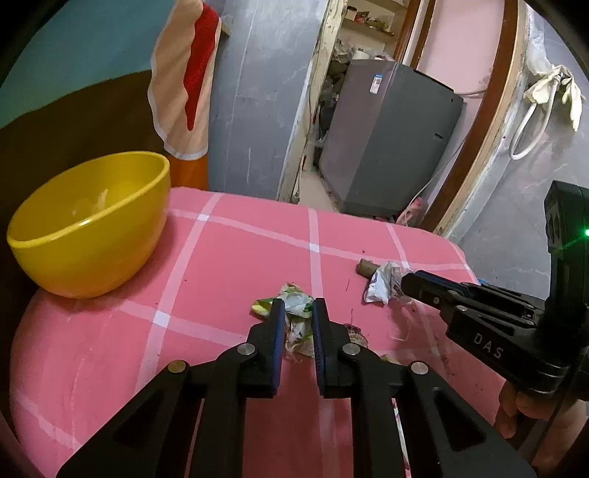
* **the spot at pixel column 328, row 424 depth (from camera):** 10 cm
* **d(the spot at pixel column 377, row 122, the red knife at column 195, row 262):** No red knife in view
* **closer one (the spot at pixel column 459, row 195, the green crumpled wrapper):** The green crumpled wrapper
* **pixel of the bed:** Not in frame
